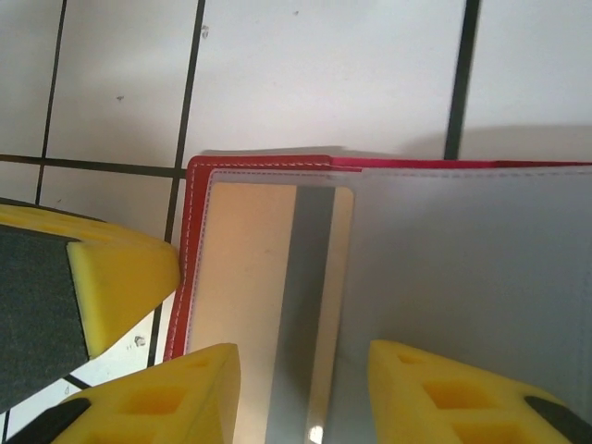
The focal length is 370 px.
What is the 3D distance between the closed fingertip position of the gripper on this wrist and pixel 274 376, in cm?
2.0

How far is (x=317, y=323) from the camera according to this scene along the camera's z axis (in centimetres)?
10.3

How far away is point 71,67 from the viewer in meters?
0.184

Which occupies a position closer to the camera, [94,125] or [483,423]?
[483,423]

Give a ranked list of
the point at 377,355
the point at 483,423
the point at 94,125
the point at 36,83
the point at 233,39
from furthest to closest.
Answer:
the point at 36,83, the point at 94,125, the point at 233,39, the point at 377,355, the point at 483,423

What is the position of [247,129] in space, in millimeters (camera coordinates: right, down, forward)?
(-17, -34, 129)

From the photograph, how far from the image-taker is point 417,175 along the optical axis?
0.095m

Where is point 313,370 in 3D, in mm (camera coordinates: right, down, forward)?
(5, 41, 102)

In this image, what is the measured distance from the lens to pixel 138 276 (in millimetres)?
116

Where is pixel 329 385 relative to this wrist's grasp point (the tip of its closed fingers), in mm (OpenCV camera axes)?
(7, 9, 7)

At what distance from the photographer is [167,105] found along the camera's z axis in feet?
0.489

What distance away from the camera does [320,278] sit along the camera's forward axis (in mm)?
103

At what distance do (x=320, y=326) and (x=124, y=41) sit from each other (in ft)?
0.505

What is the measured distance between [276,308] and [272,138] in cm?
5.6

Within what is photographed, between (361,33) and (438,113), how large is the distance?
1.42 inches

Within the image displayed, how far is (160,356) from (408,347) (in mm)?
102

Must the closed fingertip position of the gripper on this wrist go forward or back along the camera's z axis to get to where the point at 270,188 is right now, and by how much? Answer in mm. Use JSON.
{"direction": "forward", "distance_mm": 21}

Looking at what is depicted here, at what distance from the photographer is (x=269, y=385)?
109mm

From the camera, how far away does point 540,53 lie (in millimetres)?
89

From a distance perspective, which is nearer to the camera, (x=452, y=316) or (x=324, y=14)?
(x=452, y=316)

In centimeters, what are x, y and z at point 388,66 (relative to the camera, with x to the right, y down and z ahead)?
(2.7, -4.7, 10.7)

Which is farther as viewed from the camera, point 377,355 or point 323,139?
point 323,139

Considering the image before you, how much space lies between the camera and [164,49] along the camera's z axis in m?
0.152

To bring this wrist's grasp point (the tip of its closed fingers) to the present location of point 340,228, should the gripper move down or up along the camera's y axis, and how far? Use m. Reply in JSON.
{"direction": "up", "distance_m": 0.034}

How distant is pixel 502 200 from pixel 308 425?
7.9 centimetres

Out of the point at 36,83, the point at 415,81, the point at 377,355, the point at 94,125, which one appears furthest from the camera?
the point at 36,83

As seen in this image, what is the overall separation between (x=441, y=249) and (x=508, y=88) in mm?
44
